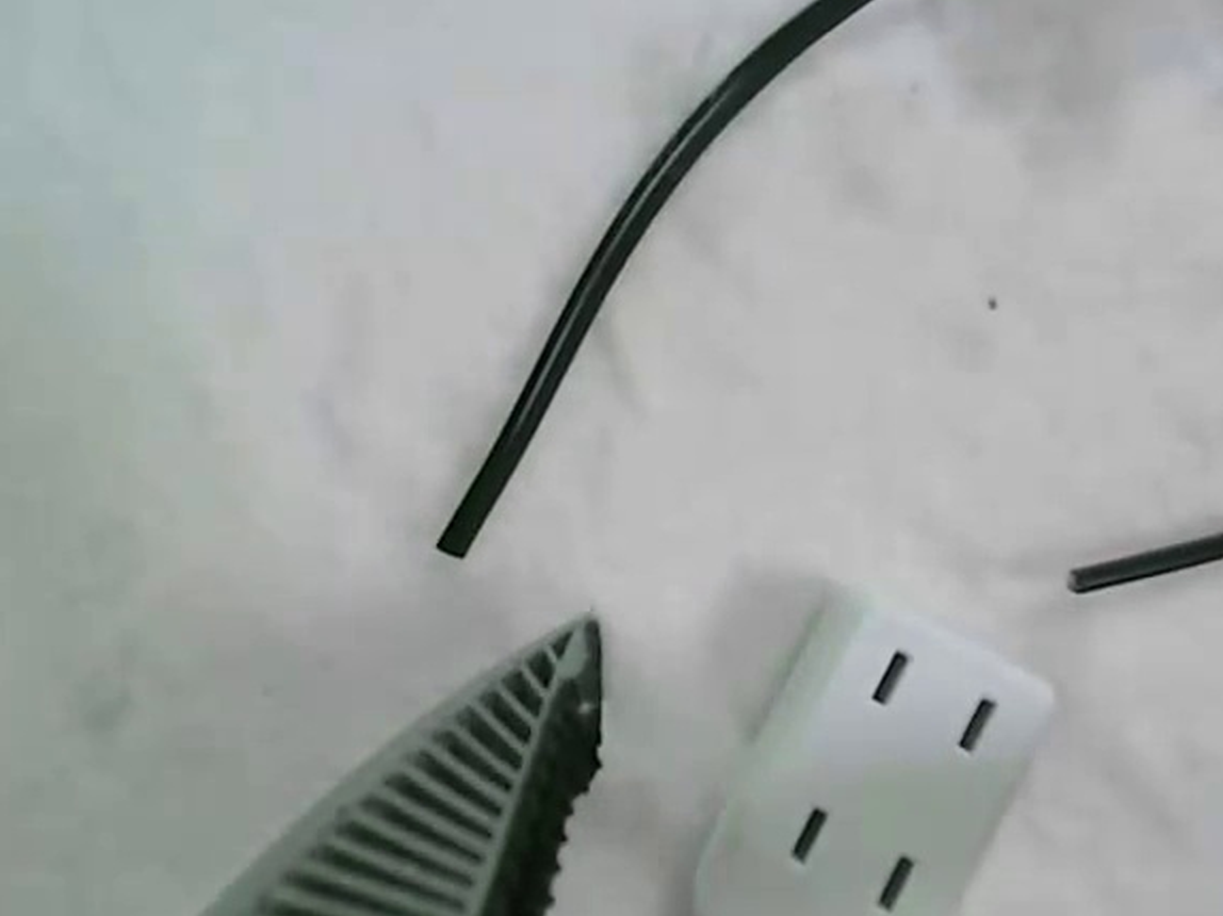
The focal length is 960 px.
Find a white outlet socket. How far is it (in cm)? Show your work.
Pixel: (898, 742)
Edges: (752, 748), (978, 858)
Apparent size = √((978 - 752)² + (858 - 748)²) = 251 px
Real size ≈ 3.4 cm
Depth = focal length × real size / apparent size = 960 × 3.4 / 251 = 13.0 cm
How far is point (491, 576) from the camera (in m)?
0.133
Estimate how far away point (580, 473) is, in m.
0.132
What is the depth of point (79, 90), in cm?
13.2
